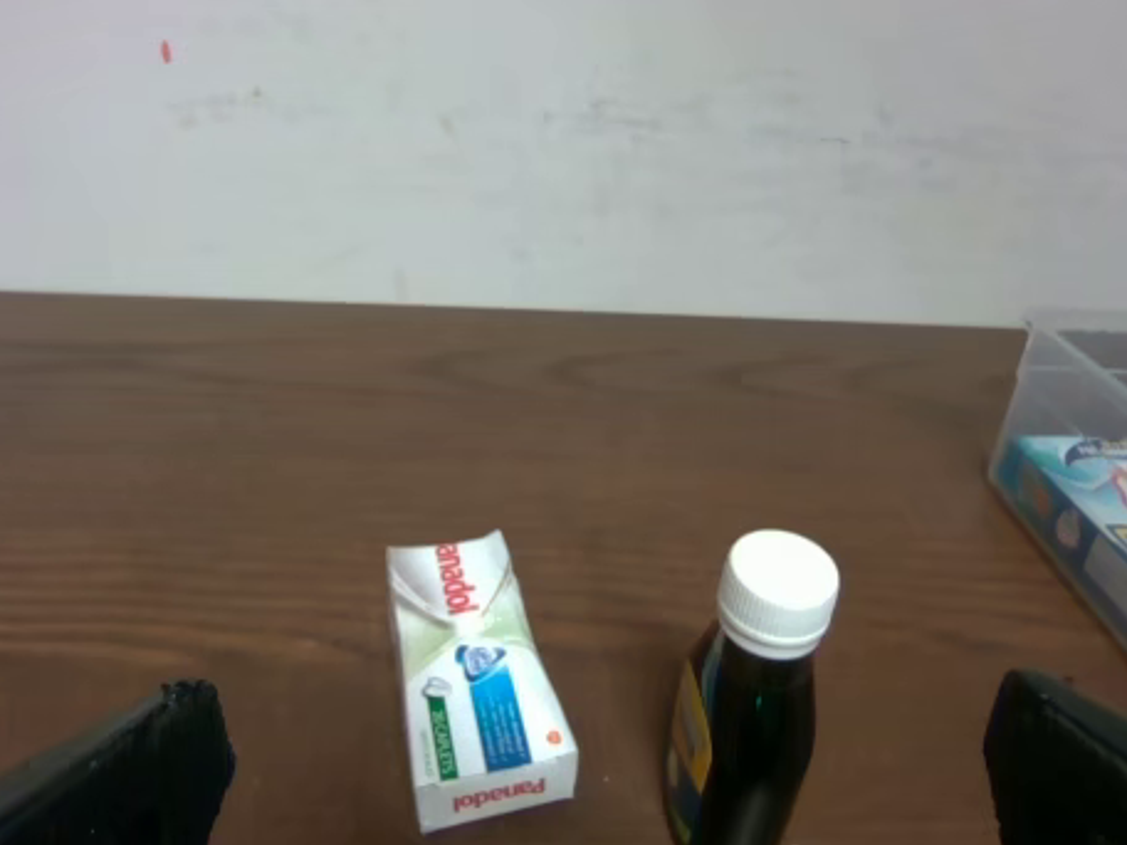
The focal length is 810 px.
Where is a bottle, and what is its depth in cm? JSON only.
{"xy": [740, 747], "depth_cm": 22.1}
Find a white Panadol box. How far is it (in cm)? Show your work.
Location: (493, 752)
Edges: (403, 691), (542, 668)
Apparent size = √((542 − 403)² + (691 − 668)²) = 141 px
True size ≈ 4.7 cm
Depth = focal length × true size / apparent size = 810 × 4.7 / 141 = 27.0 cm
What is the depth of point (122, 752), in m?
0.075
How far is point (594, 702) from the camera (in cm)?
30.6
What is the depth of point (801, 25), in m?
0.522
